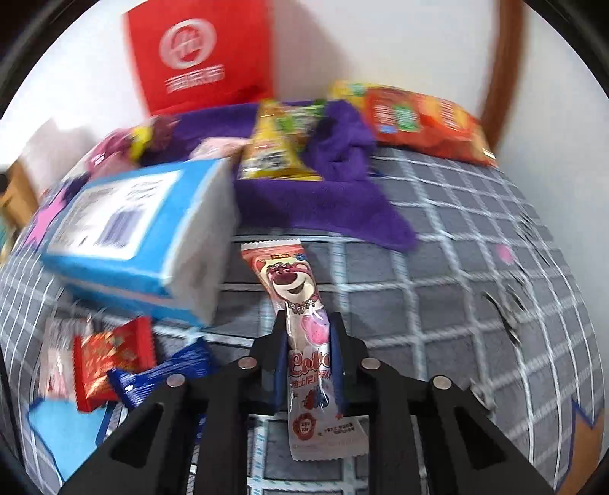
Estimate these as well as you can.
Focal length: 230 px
the spot at (246, 347) range from camera: 0.114 metres
the spot at (233, 380) distance from lens: 0.067 metres
the spot at (361, 202) distance from viewpoint: 0.147 metres
